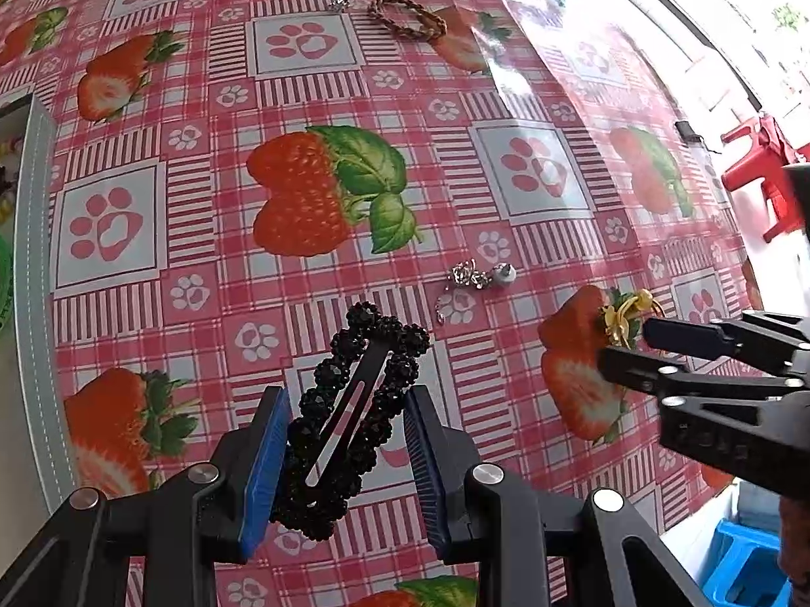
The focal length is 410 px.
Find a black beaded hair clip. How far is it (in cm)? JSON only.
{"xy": [303, 506], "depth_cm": 11.4}
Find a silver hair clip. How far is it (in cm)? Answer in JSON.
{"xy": [464, 275], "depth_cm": 19.8}
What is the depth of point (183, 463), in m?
0.166
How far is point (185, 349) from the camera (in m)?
0.180
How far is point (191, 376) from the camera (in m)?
0.177
